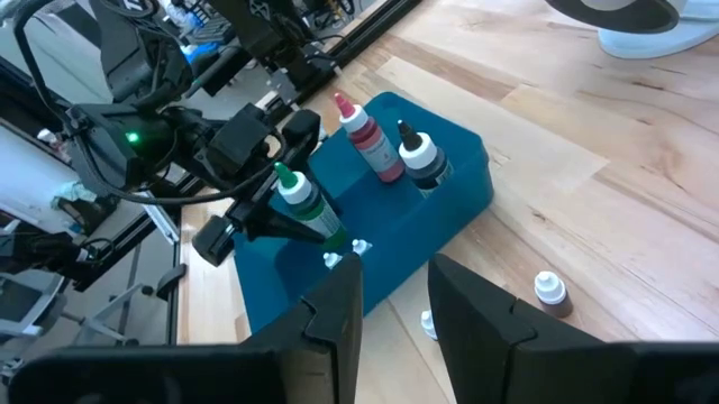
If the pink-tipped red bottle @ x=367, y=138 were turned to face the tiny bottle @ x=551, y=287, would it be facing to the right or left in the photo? right
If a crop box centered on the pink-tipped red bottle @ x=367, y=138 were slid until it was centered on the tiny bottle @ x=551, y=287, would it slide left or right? right
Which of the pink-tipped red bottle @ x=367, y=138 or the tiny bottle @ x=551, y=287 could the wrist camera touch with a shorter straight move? the tiny bottle
